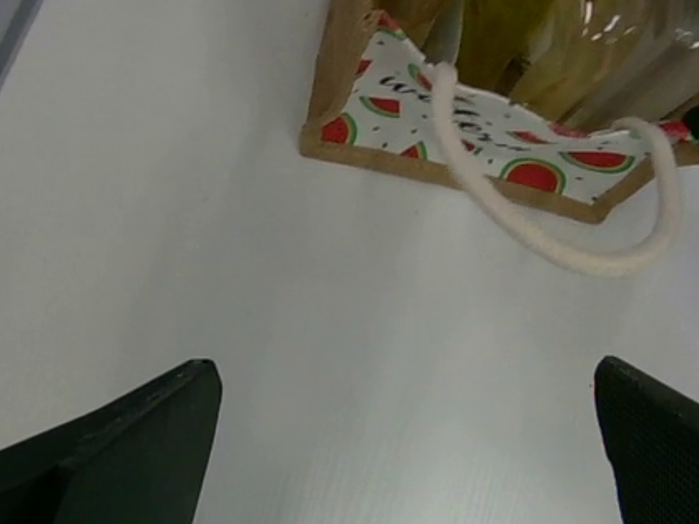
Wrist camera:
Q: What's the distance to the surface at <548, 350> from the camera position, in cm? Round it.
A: Around 43 centimetres.
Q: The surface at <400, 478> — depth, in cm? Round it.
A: Around 40 centimetres.
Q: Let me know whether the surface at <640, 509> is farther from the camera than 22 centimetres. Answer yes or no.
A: No.
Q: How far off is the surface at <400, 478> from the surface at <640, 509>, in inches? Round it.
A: Around 12 inches.
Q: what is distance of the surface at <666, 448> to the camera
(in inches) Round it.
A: Around 4 inches.
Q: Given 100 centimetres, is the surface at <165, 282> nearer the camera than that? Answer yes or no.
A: Yes.
